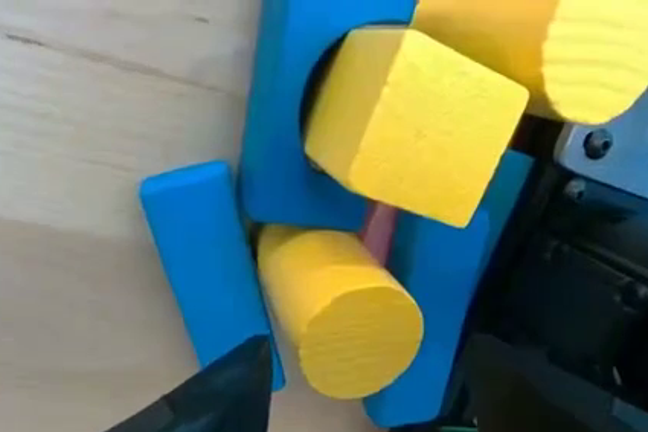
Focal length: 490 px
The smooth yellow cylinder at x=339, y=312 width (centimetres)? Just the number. 3.1
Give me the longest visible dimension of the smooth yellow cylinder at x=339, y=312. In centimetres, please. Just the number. 4.8
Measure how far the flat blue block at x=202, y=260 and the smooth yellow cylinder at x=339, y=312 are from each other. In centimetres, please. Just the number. 5.3
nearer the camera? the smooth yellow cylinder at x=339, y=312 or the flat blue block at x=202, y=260 smooth yellow cylinder
